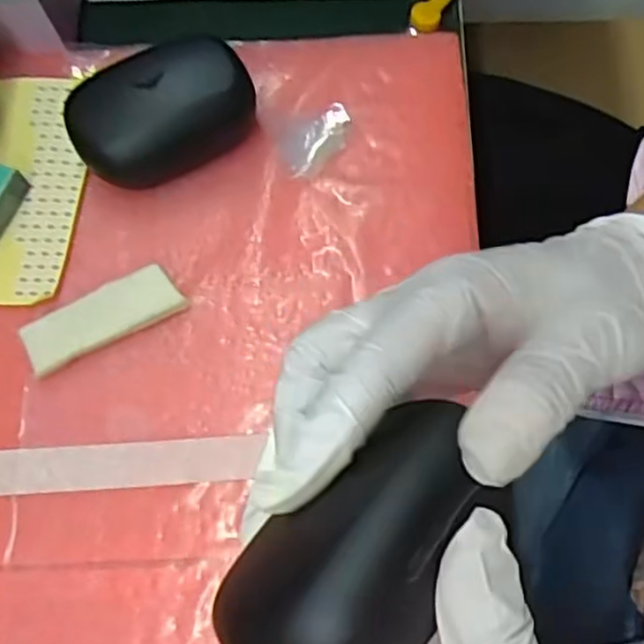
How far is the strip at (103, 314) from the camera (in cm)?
30.6
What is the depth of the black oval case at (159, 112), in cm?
32.7
